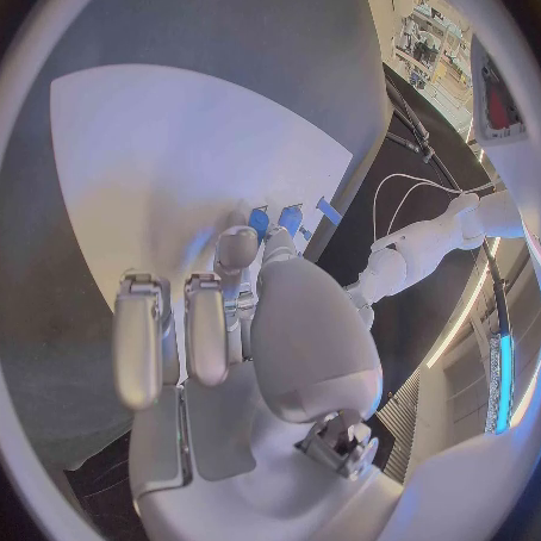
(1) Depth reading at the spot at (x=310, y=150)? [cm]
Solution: I'd say 15.6 cm.
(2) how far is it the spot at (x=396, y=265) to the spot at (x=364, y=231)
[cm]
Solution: Roughly 38.7 cm in a straight line.
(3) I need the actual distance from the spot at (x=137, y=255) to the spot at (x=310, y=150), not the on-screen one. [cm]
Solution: They're about 17.8 cm apart.
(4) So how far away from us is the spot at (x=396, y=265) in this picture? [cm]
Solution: Estimated at 29.0 cm.
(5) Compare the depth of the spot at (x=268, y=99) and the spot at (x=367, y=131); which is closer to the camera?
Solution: Looks like the spot at (x=268, y=99).
